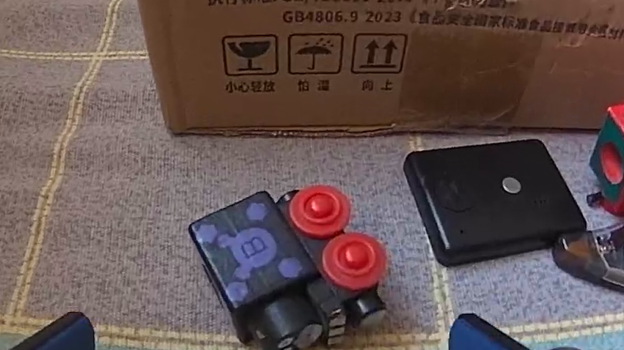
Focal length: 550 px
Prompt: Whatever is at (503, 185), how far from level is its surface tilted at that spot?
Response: 2°

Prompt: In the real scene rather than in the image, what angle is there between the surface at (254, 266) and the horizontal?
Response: 6°

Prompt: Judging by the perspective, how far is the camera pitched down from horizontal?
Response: 50°

